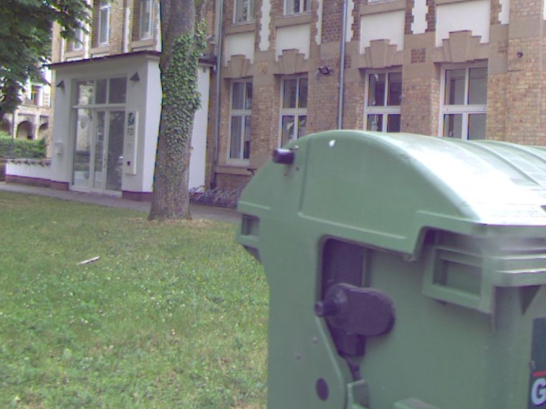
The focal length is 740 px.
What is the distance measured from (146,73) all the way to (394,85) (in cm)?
644

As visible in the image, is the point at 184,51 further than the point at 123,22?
No

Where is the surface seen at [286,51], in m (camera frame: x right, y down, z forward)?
(0.34, -3.60, 17.82)

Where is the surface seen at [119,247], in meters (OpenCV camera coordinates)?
(-1.73, 0.45, 8.50)

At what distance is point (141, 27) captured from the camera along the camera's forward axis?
932 inches

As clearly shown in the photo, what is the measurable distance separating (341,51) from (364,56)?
75 centimetres

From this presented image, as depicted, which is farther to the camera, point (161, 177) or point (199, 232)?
point (161, 177)

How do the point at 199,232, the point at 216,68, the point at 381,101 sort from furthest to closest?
the point at 216,68 → the point at 381,101 → the point at 199,232

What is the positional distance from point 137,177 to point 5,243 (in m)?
11.0

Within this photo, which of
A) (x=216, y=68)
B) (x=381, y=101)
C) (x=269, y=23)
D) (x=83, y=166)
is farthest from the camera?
(x=83, y=166)

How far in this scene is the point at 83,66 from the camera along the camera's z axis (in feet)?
71.2

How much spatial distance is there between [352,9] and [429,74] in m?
2.62

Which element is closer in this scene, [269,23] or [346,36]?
[346,36]

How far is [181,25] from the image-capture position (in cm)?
1151

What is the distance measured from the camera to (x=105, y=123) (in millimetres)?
20963

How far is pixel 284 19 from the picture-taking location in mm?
17927

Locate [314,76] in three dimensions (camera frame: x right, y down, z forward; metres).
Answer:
(0.97, -2.93, 17.27)

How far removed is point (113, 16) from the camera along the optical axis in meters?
24.2

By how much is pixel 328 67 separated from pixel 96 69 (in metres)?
7.77

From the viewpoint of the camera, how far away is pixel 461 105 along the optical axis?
569 inches

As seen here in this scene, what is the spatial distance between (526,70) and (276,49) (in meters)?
7.13

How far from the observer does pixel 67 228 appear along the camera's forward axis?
32.1 feet

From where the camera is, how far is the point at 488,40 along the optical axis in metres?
13.6
